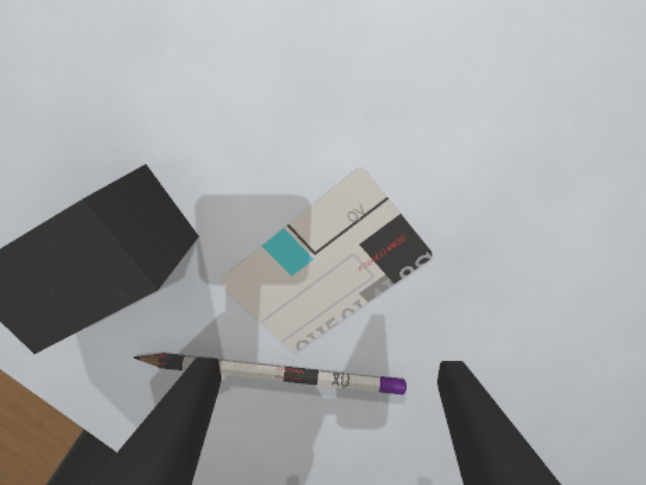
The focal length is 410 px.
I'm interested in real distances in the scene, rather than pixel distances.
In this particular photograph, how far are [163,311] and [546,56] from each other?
19.7cm

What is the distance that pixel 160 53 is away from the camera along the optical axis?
0.501 ft

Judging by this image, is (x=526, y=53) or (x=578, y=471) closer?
(x=526, y=53)

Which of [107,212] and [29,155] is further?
[29,155]

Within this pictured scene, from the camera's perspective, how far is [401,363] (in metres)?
0.21

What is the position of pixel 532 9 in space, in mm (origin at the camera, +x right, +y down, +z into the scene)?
(75, -83, 144)

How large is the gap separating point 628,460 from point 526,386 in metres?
0.09

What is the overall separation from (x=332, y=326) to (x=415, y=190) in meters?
0.08

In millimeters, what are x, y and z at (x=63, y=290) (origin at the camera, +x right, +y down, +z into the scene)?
(-89, 17, 141)

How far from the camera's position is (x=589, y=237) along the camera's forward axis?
179mm

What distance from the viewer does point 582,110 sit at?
157mm

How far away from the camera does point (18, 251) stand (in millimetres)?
135

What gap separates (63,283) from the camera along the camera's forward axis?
140 mm

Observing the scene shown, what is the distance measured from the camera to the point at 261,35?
5.88 inches

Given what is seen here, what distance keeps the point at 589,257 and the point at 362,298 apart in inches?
4.11

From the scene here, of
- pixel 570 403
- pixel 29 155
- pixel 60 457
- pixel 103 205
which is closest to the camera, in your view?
pixel 103 205

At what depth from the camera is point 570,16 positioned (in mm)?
144
